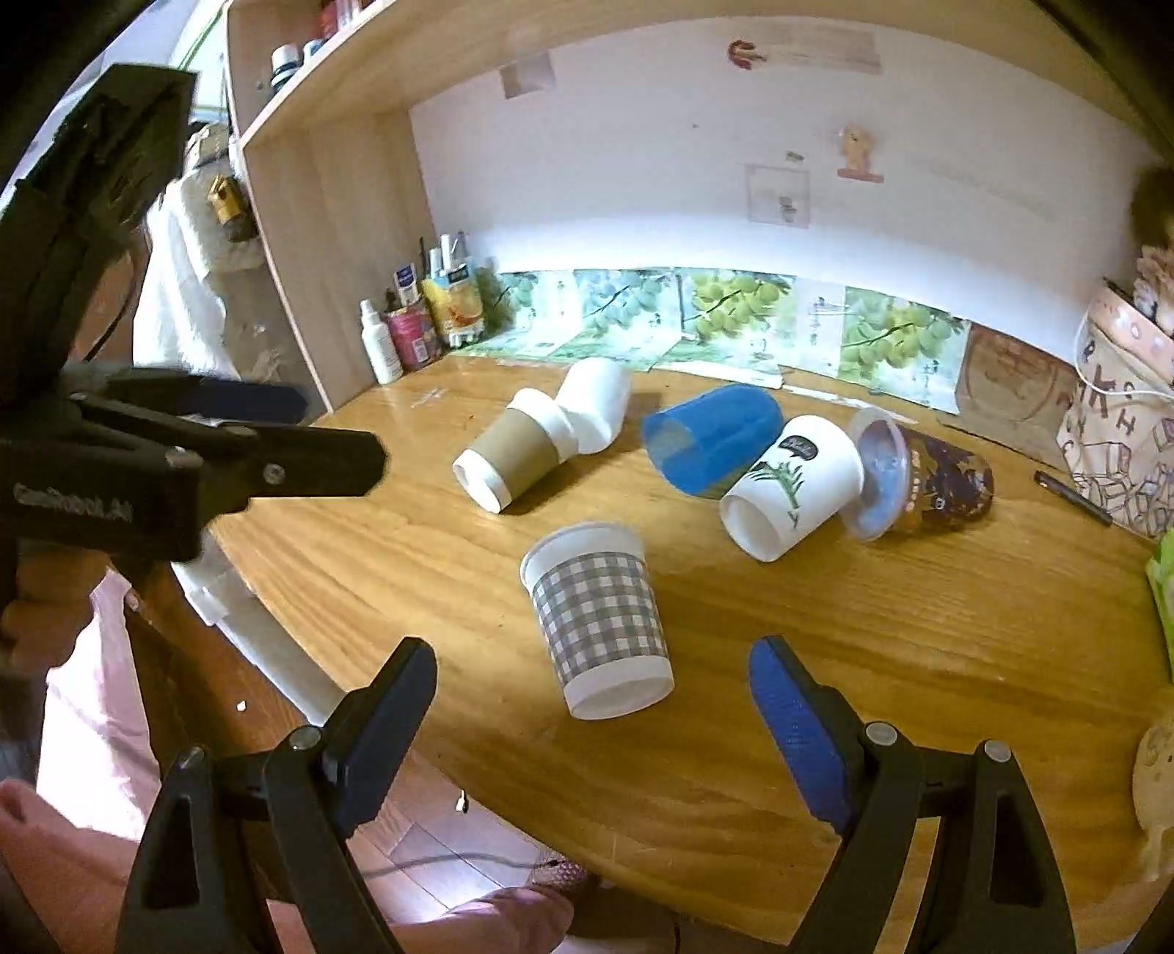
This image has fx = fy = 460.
If the grey-and-white checked paper cup at column 585, row 577 marks the destination, how far should the blue cup at column 703, row 442 travel left/right, up/down and forward/back as the camera sees it? I need it in cm. Round it.
=> left by 8 cm, then down by 8 cm, then back by 9 cm
Looking at the gripper camera image, is the grey-and-white checked paper cup at column 585, row 577 wider than 4 cm? (Y/N)
=> Y
